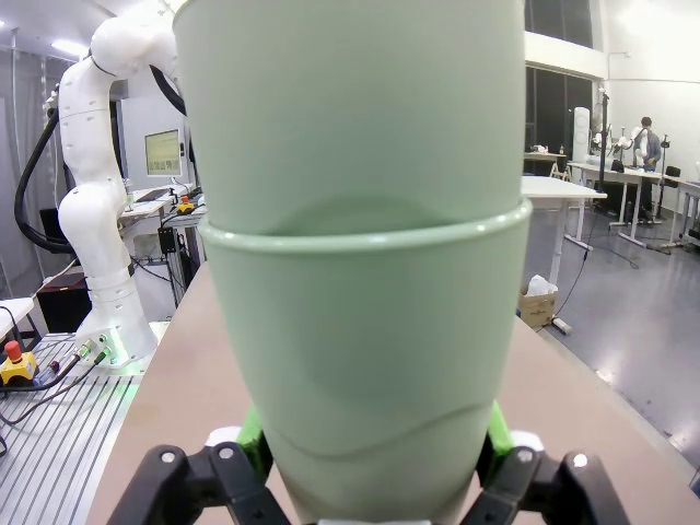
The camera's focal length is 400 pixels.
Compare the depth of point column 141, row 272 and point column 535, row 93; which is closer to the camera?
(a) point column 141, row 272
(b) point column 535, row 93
(a) point column 141, row 272
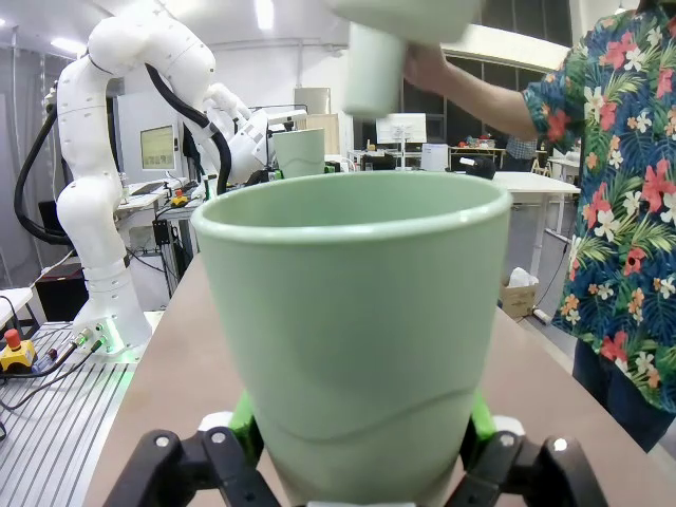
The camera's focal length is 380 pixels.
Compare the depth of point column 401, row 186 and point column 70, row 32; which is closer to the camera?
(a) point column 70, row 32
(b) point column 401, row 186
(b) point column 401, row 186
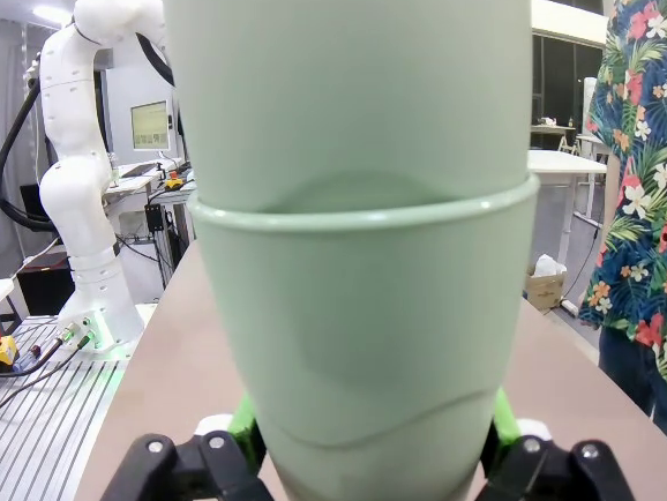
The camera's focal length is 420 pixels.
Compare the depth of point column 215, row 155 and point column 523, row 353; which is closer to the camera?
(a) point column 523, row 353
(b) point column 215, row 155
(b) point column 215, row 155
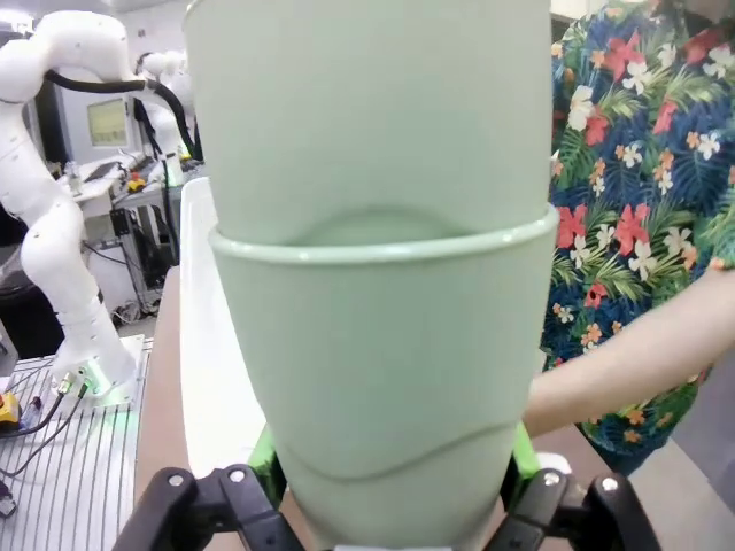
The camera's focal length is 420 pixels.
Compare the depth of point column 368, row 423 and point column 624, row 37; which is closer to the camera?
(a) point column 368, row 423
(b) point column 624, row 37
(a) point column 368, row 423
